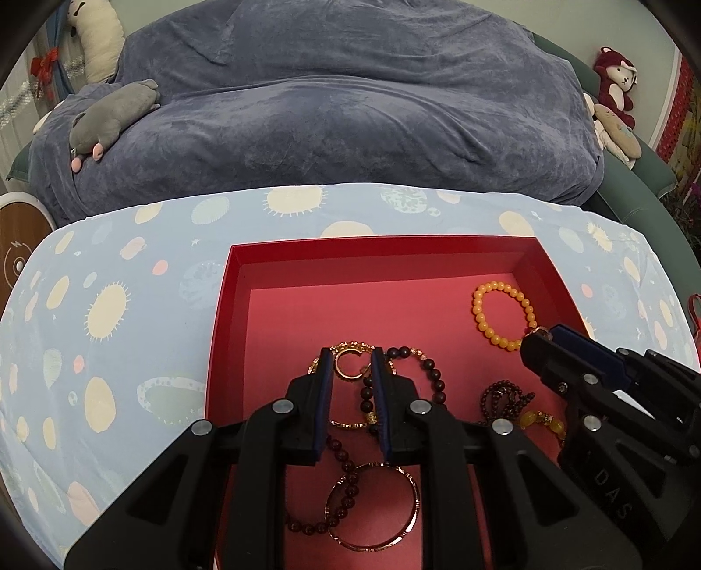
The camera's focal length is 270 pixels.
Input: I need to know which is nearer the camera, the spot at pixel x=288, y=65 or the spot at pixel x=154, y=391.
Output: spot at pixel x=154, y=391
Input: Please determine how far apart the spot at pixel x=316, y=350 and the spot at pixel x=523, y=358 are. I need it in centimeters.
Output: 12.8
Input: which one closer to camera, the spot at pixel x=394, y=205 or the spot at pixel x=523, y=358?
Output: spot at pixel x=523, y=358
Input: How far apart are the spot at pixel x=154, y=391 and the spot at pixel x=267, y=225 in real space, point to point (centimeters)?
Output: 17.9
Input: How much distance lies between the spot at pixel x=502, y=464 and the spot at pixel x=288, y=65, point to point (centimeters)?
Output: 111.5
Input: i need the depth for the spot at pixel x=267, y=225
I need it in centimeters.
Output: 24.7
